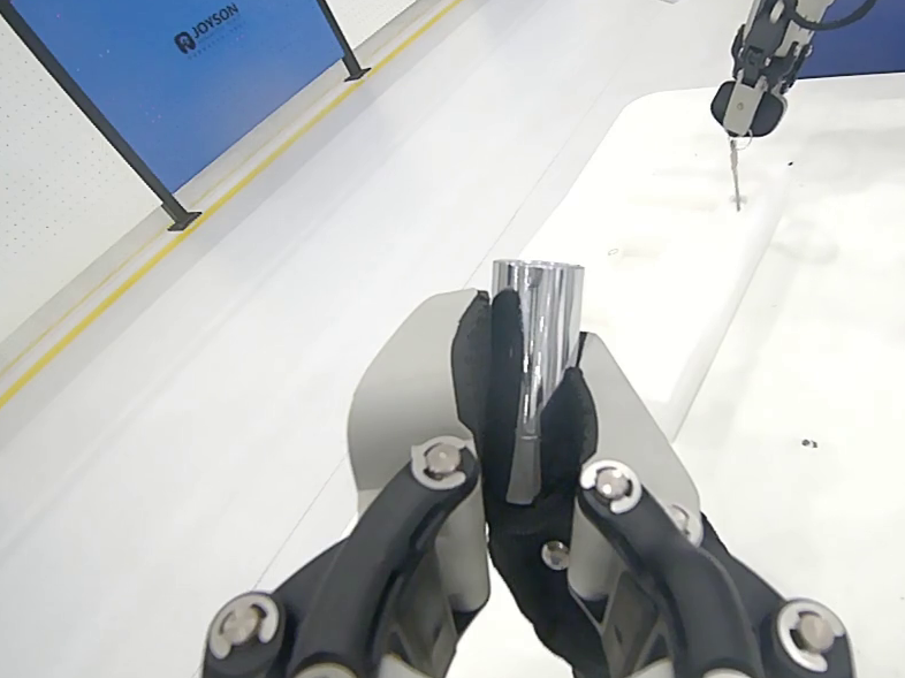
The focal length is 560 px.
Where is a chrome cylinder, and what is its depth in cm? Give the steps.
Pixel: (547, 290)
Edge pixels: (526, 503), (538, 261)
Size in pixels = √((538 - 526)² + (503 - 261)²) = 242 px
Physical size ≈ 5.2 cm
Depth = focal length × physical size / size in pixels = 560 × 5.2 / 242 = 12.0 cm
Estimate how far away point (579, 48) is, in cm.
257.6
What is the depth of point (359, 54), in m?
3.479
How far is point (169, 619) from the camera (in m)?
1.183
